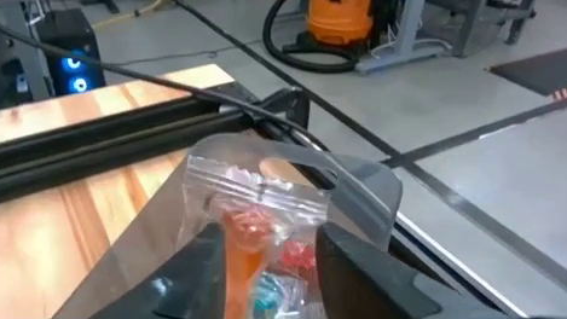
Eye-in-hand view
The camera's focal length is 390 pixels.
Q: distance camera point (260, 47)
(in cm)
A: Maybe 286.6 cm.
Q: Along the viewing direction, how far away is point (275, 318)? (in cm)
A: About 23.2 cm from the camera.
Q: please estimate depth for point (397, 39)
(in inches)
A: Estimated at 105.5 in.
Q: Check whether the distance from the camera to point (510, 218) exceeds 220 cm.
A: no
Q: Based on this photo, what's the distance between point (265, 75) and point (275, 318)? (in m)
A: They're about 2.372 m apart.
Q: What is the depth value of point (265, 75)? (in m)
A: Roughly 2.517 m.
